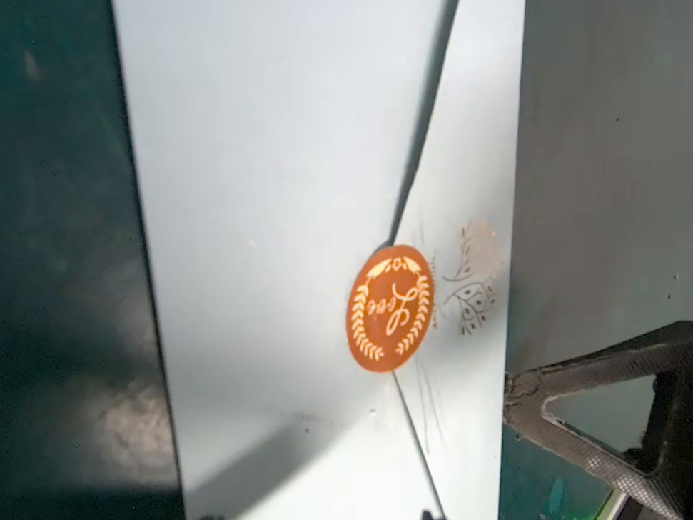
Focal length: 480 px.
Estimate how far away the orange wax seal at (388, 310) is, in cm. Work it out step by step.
True size ≈ 3.0 cm
Edge pixels: (372, 371), (407, 246)
Apparent size = √((407 − 372)² + (371 − 246)²) = 130 px
Distance from the camera = focal length × true size / apparent size = 480 × 3.0 / 130 = 11.1 cm
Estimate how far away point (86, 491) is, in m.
0.076
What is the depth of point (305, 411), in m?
0.105
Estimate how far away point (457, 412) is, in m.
0.147
